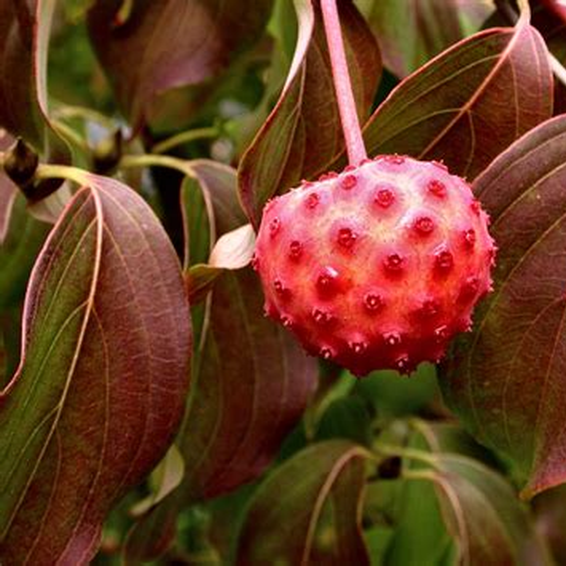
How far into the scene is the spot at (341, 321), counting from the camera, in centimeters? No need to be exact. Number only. 20
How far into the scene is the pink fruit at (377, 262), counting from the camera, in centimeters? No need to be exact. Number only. 20
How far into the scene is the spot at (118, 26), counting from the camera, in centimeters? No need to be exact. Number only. 29
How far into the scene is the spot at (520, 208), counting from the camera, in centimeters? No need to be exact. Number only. 23
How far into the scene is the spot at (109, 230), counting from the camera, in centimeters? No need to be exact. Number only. 23
